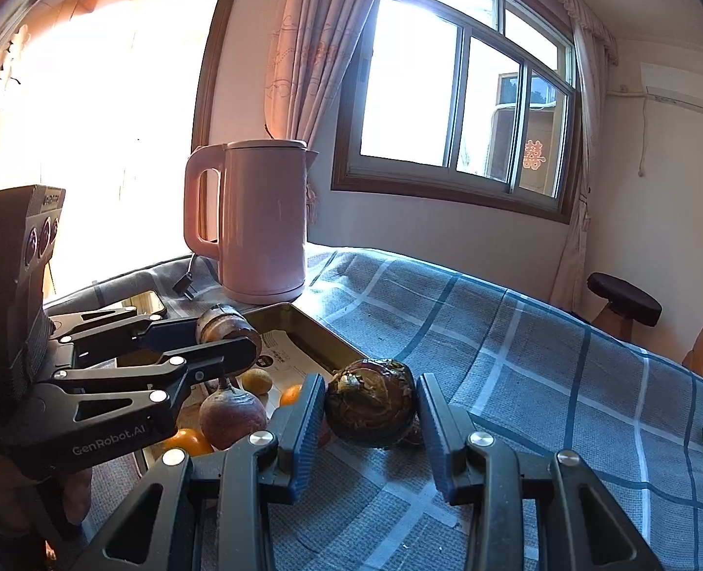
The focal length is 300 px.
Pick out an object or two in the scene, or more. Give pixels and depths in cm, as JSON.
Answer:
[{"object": "dark round fruit", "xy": [371, 407], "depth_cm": 10.5}]

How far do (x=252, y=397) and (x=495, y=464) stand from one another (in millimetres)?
177

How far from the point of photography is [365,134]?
1.19 m

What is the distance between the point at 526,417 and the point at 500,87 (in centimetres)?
183.8

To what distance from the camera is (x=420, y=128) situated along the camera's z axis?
1.28 metres

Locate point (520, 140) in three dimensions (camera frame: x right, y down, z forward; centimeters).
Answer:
(100.1, -89.6, 144.8)

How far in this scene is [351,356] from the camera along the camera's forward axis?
26.3cm

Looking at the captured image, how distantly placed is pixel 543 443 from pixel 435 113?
1479 mm

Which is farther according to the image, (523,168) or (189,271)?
(523,168)

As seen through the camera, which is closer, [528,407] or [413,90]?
[528,407]

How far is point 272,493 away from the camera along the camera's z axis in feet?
0.20

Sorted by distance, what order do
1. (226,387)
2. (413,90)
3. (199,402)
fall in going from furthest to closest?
(413,90) > (199,402) > (226,387)

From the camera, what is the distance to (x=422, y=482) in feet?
0.59

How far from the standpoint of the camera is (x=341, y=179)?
45.14 inches

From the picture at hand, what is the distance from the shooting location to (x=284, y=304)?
0.33 meters

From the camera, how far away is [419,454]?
0.671ft

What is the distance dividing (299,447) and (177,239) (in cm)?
120.7

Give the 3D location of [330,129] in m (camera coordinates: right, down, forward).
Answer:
(-0.086, -0.604, 1.048)
